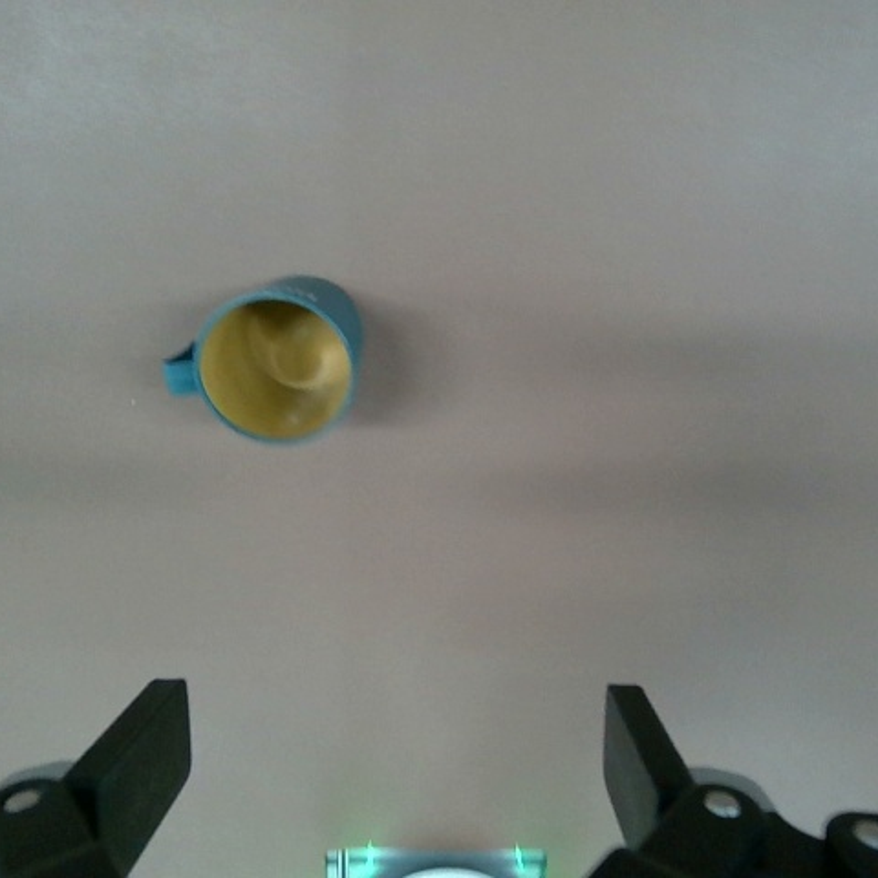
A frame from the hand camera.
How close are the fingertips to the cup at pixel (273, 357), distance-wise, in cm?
33.2
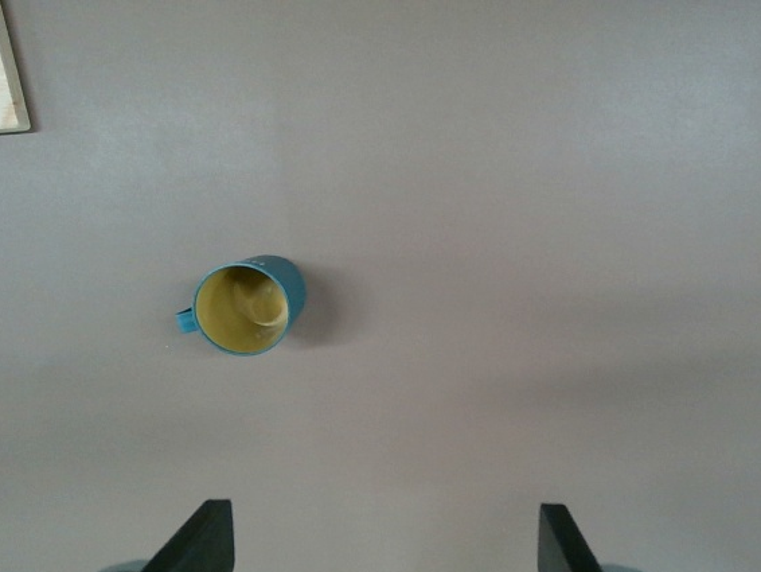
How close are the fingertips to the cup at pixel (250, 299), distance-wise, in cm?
41.1
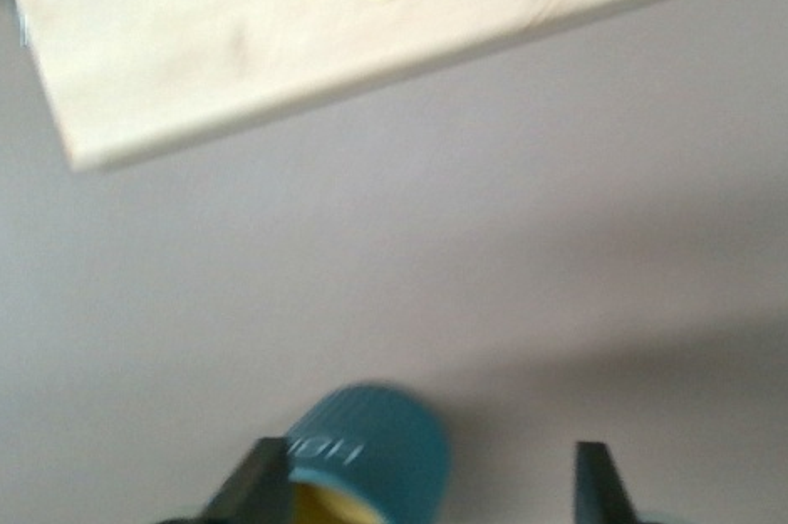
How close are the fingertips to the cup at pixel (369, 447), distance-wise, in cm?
9.2
